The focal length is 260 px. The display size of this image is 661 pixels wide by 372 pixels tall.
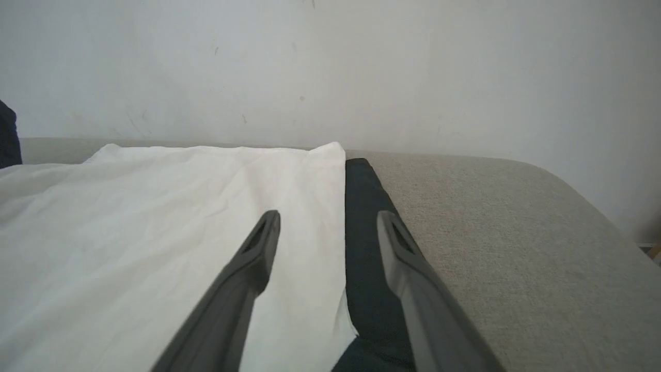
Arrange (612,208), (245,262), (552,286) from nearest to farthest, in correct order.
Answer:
(245,262), (552,286), (612,208)

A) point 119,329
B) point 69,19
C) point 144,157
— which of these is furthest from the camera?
point 69,19

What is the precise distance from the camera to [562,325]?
17.9 cm

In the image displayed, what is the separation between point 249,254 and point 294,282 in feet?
0.39

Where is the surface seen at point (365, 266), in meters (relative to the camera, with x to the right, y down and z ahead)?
(0.031, 0.066, 0.205)

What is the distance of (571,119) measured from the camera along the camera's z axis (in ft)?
1.56

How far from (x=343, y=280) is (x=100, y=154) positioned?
39.6cm

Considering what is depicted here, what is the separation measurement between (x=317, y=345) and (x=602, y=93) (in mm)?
646

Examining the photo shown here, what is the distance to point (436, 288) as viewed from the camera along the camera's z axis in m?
0.07

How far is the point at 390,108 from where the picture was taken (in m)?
0.50

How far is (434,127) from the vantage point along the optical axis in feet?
1.69

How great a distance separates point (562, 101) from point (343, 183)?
47.6 centimetres

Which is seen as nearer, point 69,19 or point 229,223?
point 229,223

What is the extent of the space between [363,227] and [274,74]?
368mm

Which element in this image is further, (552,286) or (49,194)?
(49,194)

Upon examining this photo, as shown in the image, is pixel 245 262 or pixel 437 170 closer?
pixel 245 262

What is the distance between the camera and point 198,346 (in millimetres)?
56

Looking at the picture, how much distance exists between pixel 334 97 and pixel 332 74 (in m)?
0.04

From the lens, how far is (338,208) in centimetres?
26.3

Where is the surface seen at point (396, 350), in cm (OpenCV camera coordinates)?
(4.2, 10.3, 15.5)

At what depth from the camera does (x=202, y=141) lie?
22.88 inches

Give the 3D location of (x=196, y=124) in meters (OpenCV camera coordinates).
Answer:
(-0.288, -0.132, 0.557)

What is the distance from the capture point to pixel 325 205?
26.6cm
